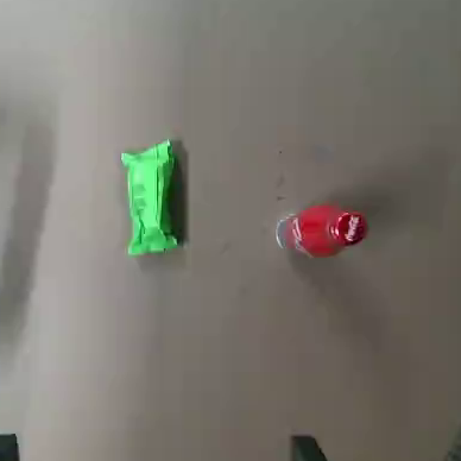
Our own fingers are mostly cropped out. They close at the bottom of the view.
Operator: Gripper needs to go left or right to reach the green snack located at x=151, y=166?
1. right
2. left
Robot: 2.
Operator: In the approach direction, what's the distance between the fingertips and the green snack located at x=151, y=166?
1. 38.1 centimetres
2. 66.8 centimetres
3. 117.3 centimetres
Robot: 1.
